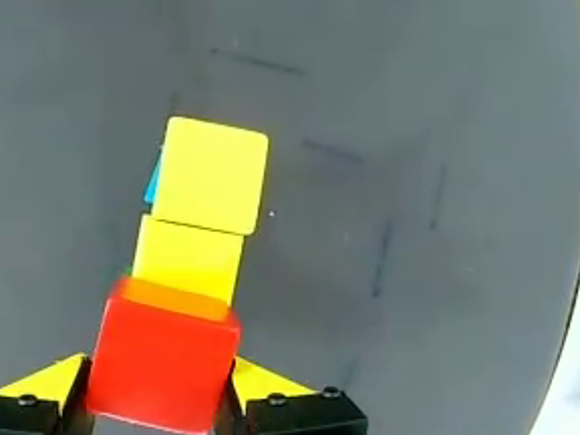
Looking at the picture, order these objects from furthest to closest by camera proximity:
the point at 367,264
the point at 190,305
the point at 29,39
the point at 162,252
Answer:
the point at 367,264 > the point at 29,39 > the point at 162,252 > the point at 190,305

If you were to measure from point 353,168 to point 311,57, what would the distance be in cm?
6.3

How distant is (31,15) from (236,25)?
11.0cm

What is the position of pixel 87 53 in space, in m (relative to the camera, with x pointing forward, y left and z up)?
(0.184, 0.097, 0.084)

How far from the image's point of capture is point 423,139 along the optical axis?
243 mm

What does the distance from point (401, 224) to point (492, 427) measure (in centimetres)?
19.2

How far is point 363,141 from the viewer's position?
0.757 feet

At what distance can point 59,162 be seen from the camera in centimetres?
18.2

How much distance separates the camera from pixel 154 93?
19.6 cm

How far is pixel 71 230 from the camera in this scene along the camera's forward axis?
0.609 feet

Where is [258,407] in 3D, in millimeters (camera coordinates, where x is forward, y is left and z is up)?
(79, 4, -38)

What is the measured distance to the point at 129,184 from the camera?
194 mm

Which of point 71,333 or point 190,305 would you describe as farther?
point 71,333

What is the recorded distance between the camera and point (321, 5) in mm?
222

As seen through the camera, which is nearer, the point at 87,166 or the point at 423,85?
the point at 87,166

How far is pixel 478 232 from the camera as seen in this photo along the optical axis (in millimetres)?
259

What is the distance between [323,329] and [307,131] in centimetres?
10.5

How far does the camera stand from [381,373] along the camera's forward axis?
0.242 m

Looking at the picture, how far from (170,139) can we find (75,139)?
98 mm

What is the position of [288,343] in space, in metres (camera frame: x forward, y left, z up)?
(0.222, -0.002, -0.067)

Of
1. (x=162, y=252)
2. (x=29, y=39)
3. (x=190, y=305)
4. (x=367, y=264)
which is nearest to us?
(x=190, y=305)

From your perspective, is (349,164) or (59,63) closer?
(59,63)
